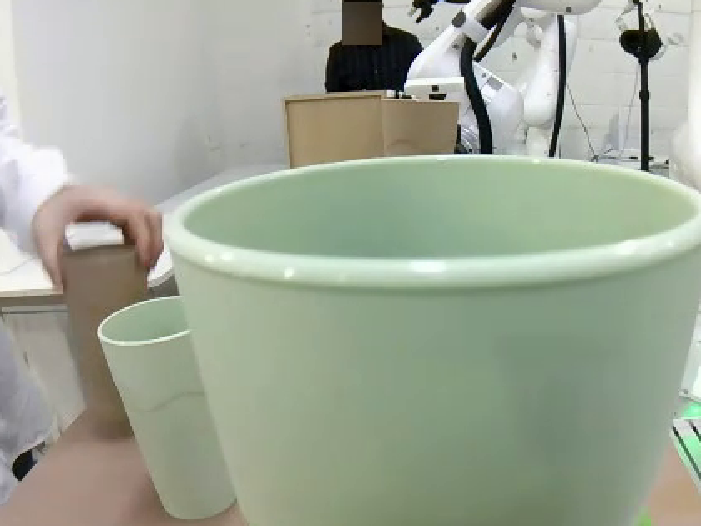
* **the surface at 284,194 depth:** 11.4 centimeters
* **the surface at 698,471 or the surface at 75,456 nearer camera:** the surface at 75,456
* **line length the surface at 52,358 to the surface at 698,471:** 183.8 centimeters
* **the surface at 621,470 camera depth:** 7.1 centimeters
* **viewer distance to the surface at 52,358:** 180.7 centimeters
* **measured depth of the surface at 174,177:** 274.3 centimeters
